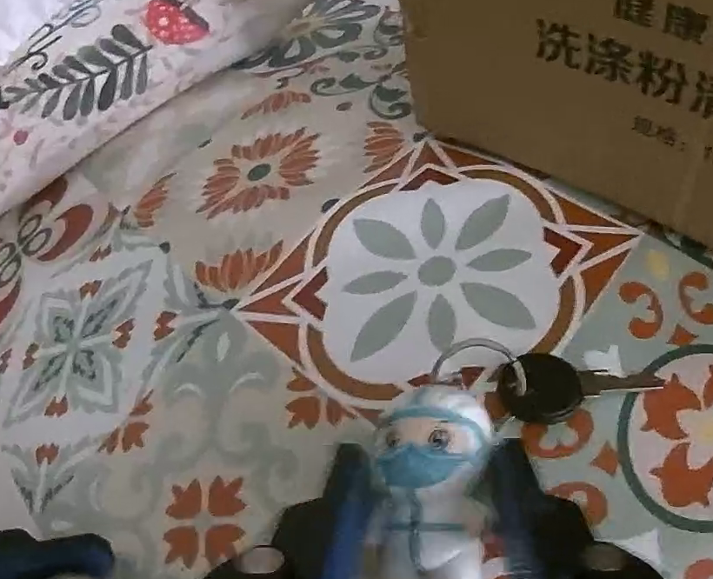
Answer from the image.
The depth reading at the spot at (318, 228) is 18.4 centimetres.
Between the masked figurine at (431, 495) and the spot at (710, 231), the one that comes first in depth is the masked figurine at (431, 495).
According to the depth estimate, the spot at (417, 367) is 14.4 centimetres from the camera.
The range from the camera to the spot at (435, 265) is 16.4 centimetres.
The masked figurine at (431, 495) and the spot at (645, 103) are 11.3 centimetres apart.
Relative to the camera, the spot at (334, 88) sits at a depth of 24.1 centimetres.
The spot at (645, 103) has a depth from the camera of 12.2 centimetres.
